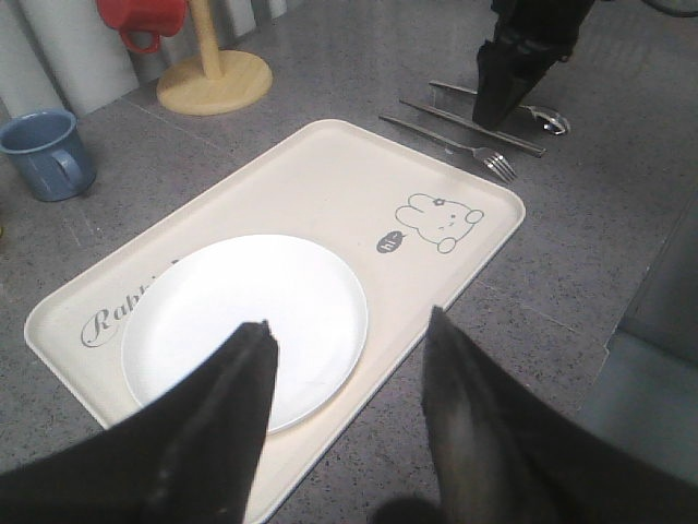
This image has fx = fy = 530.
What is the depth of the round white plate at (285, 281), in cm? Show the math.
Actual size ~ 17.9 cm
Edge pixels: (137, 304), (361, 350)
Size in the image = sqrt((361 - 137)**2 + (350 - 304)**2) = 229 px
Depth = focal length * actual size / size in the image = 530 * 17.9 / 229 = 41.4 cm
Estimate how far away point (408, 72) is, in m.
0.705
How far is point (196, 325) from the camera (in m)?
0.423
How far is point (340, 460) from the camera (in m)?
0.350
